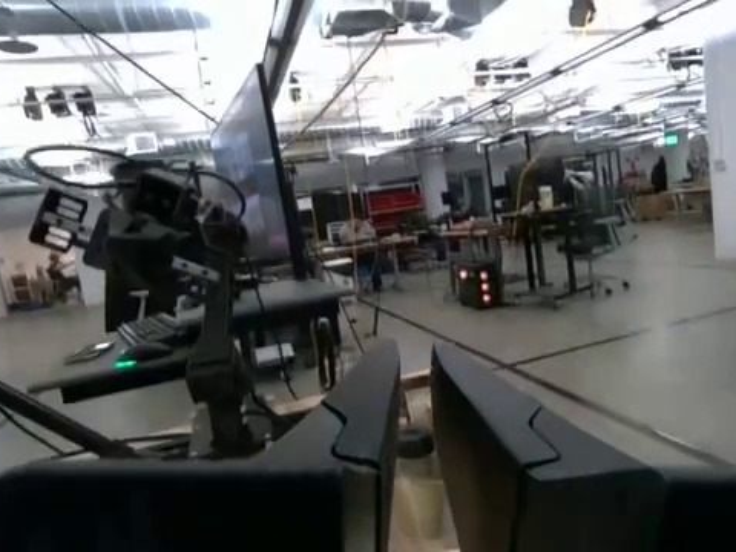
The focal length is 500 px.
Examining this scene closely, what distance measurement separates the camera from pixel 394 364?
90mm

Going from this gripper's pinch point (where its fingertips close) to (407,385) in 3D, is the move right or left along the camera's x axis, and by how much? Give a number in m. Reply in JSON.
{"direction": "right", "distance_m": 0.038}

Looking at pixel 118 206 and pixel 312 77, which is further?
pixel 312 77

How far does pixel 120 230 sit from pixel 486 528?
0.460m

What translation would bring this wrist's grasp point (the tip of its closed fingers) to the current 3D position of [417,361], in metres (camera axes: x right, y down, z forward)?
(0.381, 0.653, 3.814)

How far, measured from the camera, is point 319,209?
5540mm

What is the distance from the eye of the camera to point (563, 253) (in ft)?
18.414

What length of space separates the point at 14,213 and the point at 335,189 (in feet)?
10.626

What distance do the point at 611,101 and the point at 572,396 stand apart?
13.456ft

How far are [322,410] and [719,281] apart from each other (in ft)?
19.750

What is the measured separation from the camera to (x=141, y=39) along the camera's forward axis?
14.438 ft

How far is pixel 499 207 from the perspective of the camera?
5.555m

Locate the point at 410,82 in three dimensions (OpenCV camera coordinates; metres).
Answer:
(0.465, -2.144, 5.512)

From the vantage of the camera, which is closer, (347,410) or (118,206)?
(347,410)

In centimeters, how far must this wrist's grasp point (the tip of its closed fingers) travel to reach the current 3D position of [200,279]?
44.5

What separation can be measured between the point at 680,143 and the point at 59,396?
21.519 feet

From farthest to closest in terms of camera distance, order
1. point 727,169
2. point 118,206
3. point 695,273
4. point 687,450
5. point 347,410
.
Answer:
1. point 695,273
2. point 727,169
3. point 687,450
4. point 118,206
5. point 347,410

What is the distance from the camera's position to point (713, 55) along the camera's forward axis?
14.848ft

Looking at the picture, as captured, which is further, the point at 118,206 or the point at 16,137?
the point at 16,137

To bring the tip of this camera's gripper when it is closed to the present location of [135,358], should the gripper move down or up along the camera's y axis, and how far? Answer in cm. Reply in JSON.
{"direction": "down", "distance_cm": 17.6}

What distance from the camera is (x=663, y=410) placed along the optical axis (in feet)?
8.663

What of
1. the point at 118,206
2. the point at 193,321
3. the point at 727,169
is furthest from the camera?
the point at 727,169

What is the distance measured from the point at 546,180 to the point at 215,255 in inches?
205.10

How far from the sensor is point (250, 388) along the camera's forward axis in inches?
30.79

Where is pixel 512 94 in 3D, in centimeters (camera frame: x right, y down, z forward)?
(163.2, -204.7, 560.6)

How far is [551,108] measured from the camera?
18.605ft

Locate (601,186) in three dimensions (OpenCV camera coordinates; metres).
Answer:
(2.651, -1.016, 5.624)
